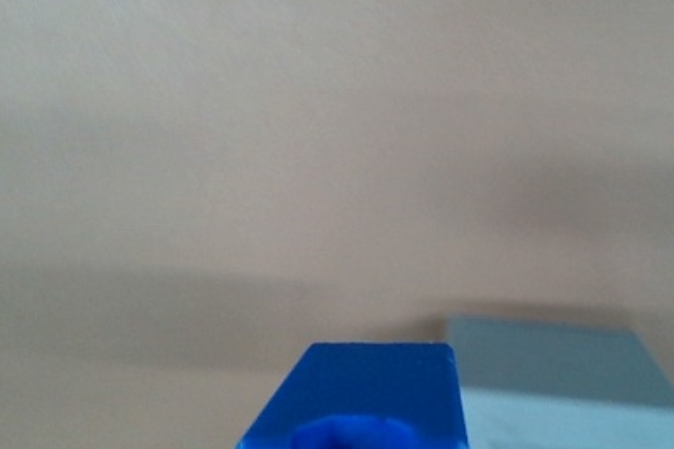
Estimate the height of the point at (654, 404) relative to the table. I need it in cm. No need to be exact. 7 centimetres
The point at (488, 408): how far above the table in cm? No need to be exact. 8 centimetres
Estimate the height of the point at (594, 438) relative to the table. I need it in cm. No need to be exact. 8 centimetres
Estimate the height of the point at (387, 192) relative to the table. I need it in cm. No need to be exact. 0 centimetres
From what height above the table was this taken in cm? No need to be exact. 29 centimetres
